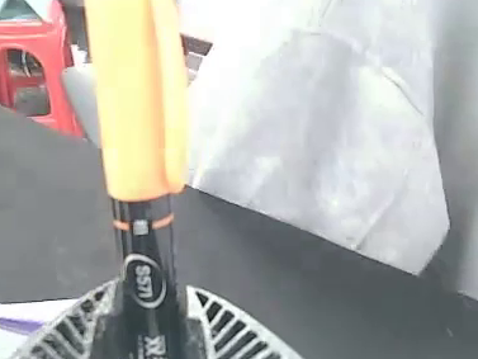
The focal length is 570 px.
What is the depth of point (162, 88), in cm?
11.3
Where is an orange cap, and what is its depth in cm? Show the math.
Position in the image: (132, 24)
Edge pixels: (95, 75), (184, 64)
Span in pixels = √((184 - 95)² + (75 - 64)²) = 90 px
Real span ≈ 1.8 cm
Depth = focal length · real span / span in pixels = 570 · 1.8 / 90 = 11.4 cm
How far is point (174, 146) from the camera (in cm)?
11.7
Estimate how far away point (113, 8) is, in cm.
10.7
